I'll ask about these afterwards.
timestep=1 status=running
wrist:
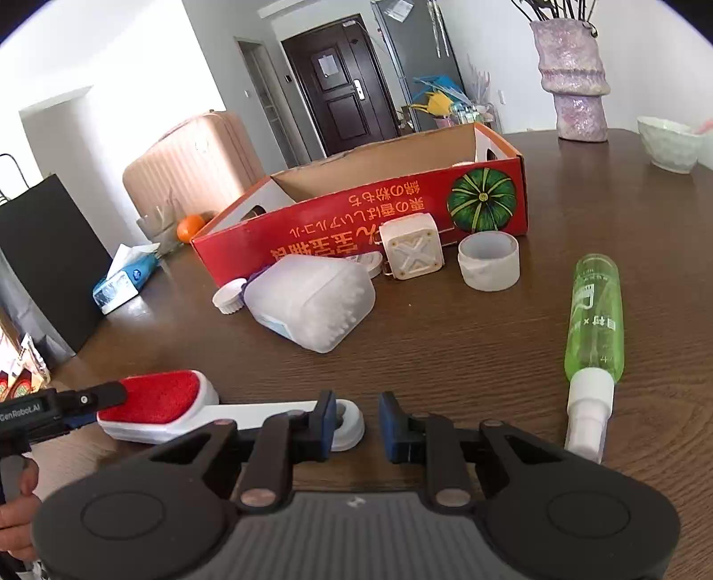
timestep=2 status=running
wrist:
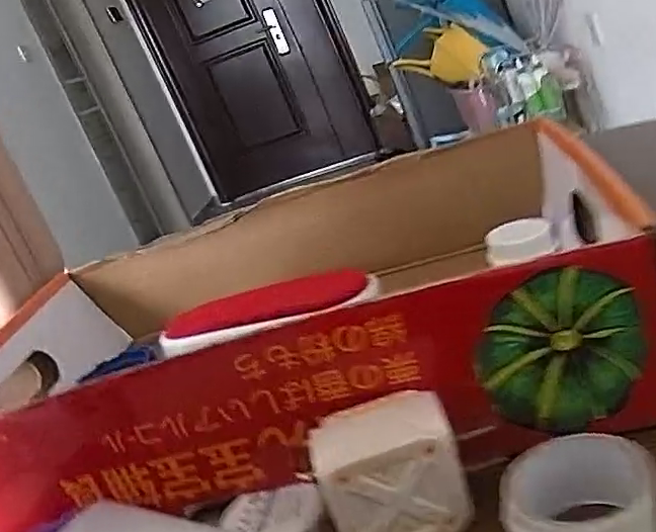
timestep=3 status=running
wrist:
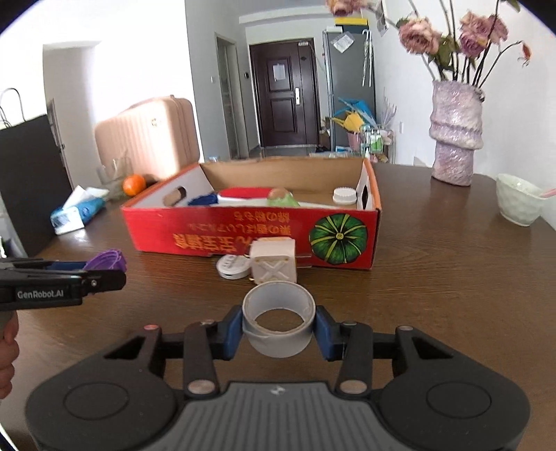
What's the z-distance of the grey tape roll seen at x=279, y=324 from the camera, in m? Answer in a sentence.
The camera is 0.211 meters from the grey tape roll seen at x=279, y=324.
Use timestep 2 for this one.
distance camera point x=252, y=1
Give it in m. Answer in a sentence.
The depth is 4.678 meters.
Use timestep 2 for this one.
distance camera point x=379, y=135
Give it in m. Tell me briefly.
4.750 meters.
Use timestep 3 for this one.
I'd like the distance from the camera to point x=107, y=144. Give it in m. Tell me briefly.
Somewhere near 0.594 meters.
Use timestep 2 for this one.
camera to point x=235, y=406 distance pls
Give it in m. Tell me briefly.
Looks like 0.258 meters.
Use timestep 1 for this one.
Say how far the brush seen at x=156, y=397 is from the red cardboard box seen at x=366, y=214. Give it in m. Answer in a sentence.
I get 0.217 meters.
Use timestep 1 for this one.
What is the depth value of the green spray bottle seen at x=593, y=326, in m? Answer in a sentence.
The camera is 0.130 meters from the green spray bottle seen at x=593, y=326.
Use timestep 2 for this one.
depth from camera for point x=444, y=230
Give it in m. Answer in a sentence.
I'd say 0.458 meters.
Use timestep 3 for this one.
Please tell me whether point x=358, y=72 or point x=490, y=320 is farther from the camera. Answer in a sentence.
Point x=358, y=72, it's more distant.
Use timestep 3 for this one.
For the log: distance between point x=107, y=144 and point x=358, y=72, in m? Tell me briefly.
About 2.835 meters.
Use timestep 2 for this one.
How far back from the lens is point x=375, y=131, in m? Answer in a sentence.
The camera is 4.843 meters from point x=375, y=131.
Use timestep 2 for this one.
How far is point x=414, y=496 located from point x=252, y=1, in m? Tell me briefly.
About 4.833 meters, straight-line.
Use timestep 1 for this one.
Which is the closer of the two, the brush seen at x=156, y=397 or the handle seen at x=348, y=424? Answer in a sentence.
Pretty sure it's the handle.
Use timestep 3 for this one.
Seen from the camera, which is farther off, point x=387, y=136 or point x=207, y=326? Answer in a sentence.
Point x=387, y=136 is farther.
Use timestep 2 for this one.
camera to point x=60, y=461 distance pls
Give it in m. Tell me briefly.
About 0.275 meters.
